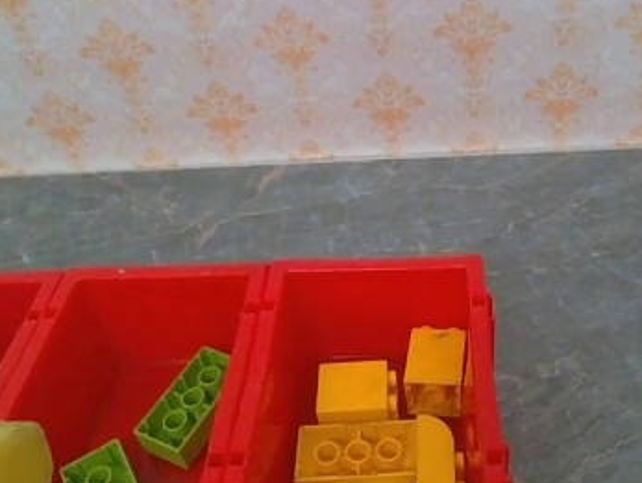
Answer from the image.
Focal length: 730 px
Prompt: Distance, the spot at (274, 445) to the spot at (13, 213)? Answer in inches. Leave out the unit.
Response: 14

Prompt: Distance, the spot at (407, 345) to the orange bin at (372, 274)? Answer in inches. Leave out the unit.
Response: 2

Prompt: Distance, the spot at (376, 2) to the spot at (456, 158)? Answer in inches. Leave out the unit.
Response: 6

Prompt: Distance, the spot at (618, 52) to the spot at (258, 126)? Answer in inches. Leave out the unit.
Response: 12

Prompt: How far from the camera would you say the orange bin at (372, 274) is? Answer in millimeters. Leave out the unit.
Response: 405

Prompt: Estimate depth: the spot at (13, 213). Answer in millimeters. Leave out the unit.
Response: 624

